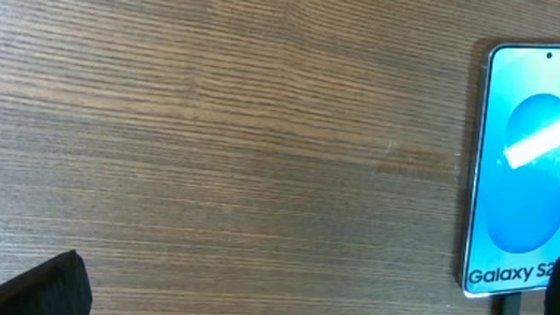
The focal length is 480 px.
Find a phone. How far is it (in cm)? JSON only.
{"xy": [544, 75], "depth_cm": 25.1}
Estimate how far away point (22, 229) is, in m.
0.216
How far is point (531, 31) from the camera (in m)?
0.253
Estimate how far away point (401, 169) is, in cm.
25.3
